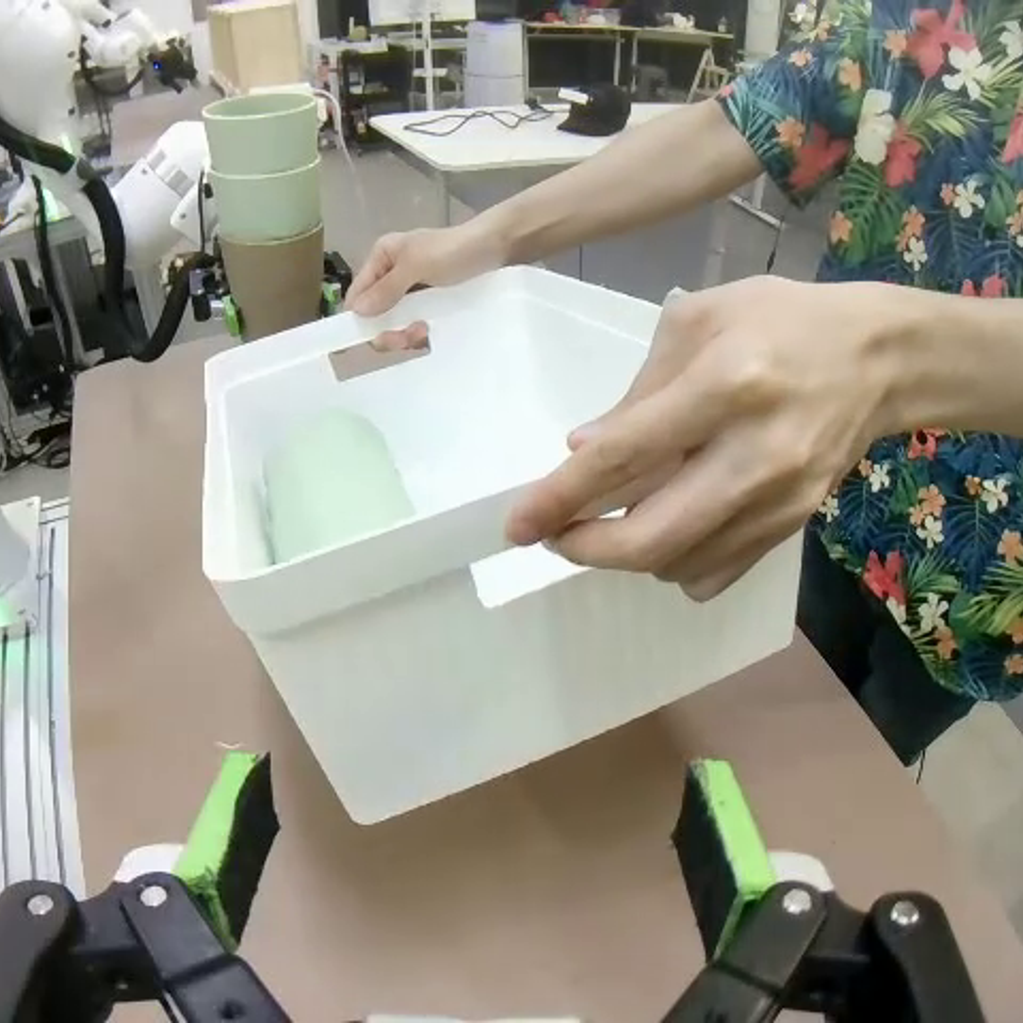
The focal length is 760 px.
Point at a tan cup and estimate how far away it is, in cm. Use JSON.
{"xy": [271, 275], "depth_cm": 58.5}
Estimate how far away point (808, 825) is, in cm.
47.6
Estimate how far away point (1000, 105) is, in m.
0.354
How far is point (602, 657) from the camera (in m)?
0.338
